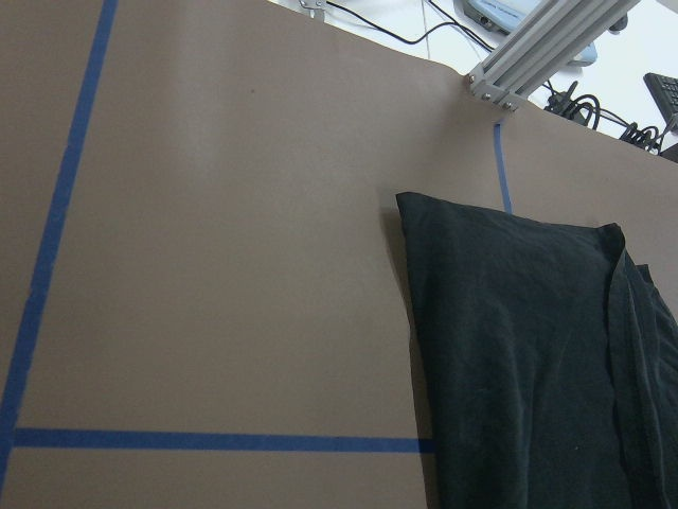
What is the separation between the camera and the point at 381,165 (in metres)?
0.46

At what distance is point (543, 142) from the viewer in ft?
1.93

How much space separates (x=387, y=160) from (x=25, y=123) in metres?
0.29

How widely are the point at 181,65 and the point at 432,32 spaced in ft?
1.59

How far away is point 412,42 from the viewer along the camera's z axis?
28.51 inches

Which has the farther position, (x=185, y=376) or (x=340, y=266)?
(x=340, y=266)

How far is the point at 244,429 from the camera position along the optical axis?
0.31 meters

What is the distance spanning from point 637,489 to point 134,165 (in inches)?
19.65

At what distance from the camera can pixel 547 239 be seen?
1.703 feet

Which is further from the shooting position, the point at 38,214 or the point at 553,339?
the point at 553,339

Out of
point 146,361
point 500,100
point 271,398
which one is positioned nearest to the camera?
point 146,361

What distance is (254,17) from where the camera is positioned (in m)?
0.46

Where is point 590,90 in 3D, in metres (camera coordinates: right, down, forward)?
(0.461, -0.306, 0.903)

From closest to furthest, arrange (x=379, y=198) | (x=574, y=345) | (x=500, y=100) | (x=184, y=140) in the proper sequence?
1. (x=184, y=140)
2. (x=379, y=198)
3. (x=574, y=345)
4. (x=500, y=100)

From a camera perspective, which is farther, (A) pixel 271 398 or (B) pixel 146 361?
(A) pixel 271 398

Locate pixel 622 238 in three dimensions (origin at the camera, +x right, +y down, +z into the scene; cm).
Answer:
(32.4, -2.2, 56.4)

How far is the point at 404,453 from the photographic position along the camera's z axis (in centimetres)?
35.7

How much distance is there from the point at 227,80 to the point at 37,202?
0.18 m

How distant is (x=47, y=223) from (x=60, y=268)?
32 mm

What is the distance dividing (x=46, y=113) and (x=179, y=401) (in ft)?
0.70

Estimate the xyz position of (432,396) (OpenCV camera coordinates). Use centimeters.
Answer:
(7.3, 10.8, 38.4)

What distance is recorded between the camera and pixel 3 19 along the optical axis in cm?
34.7

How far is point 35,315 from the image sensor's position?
28.7cm
